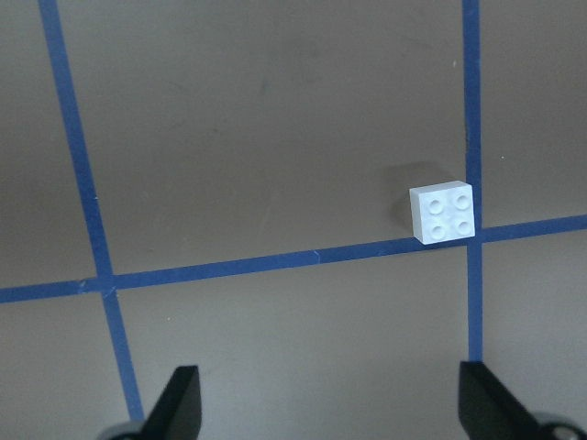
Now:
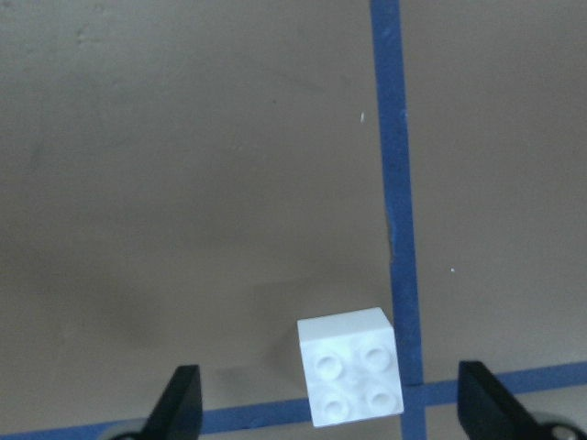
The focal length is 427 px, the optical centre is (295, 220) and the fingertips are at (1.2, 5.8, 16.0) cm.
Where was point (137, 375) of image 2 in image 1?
[310, 223]
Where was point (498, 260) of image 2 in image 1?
[531, 152]
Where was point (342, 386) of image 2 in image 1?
[442, 219]
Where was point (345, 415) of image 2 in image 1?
[442, 236]
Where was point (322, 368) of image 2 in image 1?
[432, 207]
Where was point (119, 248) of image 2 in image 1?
[306, 145]
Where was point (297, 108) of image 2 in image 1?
[416, 59]
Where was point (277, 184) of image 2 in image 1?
[401, 105]
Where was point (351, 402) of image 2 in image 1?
[446, 229]
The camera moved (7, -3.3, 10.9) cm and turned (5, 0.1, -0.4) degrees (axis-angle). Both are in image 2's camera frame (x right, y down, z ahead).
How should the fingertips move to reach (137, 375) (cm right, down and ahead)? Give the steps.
Match in image 1: (310, 223)
Lens distortion: small
Corrected for the turn = (310, 223) rotated by (-5, -0.1, 0.4) degrees = (309, 260)
Parallax in x = 309 - 137 = 172 px
Pixels from centre = 309 - 295 = 14 px
Depth = (focal length * move right - pixels from centre * move ahead) / parallax = (427 * 7 - 14 * 10.9) / 172 = (2989 - 152.6) / 172 = 2836.4 / 172 = 16.5 cm
Right of the camera = (x - centre x) * depth / focal length = (137 - 295) * 16.5 / 427 = -6.1 cm
Down from the camera = (y - centre y) * depth / focal length = (375 - 220) * 16.5 / 427 = 6.0 cm
From the fingertips = (right, down, depth) - fingertips = (-6.1, 6.0, 16.5) - (1.2, 5.8, 16.0) = (-7.3, 0.2, 0.5) cm
If I closed now, would that point be between the fingertips? no
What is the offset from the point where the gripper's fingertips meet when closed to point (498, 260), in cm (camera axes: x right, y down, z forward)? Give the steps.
Match in image 1: (531, 152)
Lens distortion: small
Corrected for the turn = (531, 152) rotated by (-5, -0.1, 0.4) degrees = (528, 191)
Parallax in y = 191 - 260 = -69 px
Pixels from centre = 191 - 220 = -29 px
Depth = (focal length * move down - pixels from centre * move ahead) / parallax = (427 * (-3.3) - (-29) * 10.9) / (-69) = (-1409.1 - (-316.1)) / (-69) = -1093 / (-69) = 15.8 cm
Right of the camera = (x - centre x) * depth / focal length = (498 - 295) * 15.8 / 427 = 7.5 cm
Down from the camera = (y - centre y) * depth / focal length = (260 - 220) * 15.8 / 427 = 1.5 cm
From the fingertips = (right, down, depth) - fingertips = (7.5, 1.5, 15.8) - (1.2, 5.8, 16.0) = (6.3, -4.3, -0.2) cm
If I closed now, would that point be between the fingertips? no
